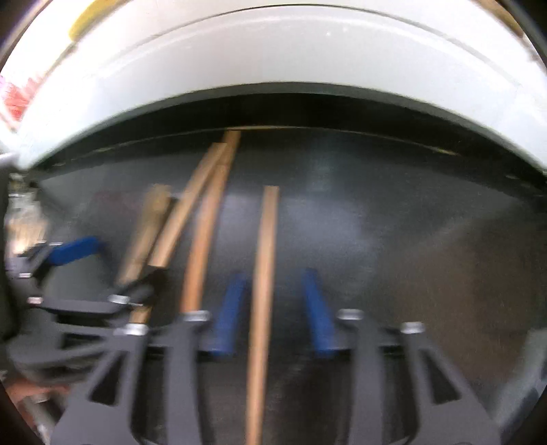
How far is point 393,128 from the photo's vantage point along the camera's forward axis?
6.14 inches

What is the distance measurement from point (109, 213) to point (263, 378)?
197 millimetres

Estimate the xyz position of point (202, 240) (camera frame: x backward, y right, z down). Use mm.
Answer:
(-139, -49, 12)

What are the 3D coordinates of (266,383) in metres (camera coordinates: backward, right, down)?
(-0.101, -0.004, 0.097)

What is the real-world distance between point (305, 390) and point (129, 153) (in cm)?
27.6

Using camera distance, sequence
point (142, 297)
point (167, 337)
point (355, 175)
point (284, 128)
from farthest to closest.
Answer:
1. point (284, 128)
2. point (355, 175)
3. point (142, 297)
4. point (167, 337)

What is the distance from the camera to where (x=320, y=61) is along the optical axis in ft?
0.437

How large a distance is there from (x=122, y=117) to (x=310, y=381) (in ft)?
1.012

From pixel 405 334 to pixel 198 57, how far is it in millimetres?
236

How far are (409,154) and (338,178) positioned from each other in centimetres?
7.7

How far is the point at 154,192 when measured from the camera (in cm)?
16.2

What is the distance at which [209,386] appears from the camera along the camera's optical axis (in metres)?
0.101

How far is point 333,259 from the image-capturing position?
0.126 m

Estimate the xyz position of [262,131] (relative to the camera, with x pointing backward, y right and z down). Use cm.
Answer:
(-17.3, -1.0, -8.0)

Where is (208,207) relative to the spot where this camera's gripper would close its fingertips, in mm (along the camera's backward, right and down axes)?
(-20, -49, -48)

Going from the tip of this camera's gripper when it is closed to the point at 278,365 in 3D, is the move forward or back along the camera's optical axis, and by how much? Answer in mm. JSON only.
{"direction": "back", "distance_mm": 24}

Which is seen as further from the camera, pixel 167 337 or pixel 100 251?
pixel 100 251

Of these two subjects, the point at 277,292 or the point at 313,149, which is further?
the point at 313,149

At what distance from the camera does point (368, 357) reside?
55mm

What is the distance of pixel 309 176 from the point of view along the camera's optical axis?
0.151m

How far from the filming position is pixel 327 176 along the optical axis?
14.9 centimetres

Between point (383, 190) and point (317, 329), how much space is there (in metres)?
0.112

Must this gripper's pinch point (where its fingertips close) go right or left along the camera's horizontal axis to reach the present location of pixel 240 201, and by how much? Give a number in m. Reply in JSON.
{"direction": "left", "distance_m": 0.024}

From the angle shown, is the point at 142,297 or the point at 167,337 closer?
the point at 167,337

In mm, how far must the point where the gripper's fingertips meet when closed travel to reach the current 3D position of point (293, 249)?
24

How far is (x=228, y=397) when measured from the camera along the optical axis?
0.098m

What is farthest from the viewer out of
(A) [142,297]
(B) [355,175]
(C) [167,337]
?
(B) [355,175]
